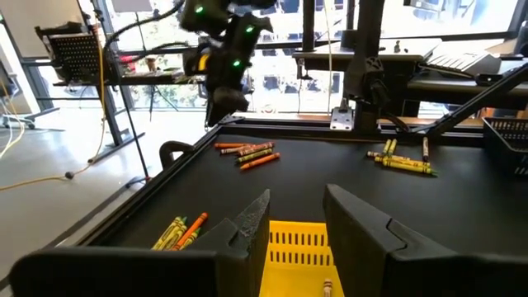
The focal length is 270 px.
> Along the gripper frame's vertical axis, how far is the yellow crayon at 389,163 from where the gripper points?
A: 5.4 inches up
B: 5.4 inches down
B
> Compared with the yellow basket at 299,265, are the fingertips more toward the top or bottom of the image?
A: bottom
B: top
B
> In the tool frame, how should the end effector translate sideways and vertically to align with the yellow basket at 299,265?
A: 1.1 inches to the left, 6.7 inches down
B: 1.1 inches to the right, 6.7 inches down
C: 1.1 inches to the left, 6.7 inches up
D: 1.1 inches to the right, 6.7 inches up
B
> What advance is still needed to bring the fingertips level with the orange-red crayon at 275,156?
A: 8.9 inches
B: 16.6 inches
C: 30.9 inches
B
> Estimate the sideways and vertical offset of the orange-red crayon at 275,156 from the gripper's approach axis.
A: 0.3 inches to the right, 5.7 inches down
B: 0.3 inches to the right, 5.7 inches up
A
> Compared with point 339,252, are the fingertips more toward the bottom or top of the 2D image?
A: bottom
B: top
B
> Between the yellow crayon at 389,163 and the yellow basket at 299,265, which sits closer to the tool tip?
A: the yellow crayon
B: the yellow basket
B
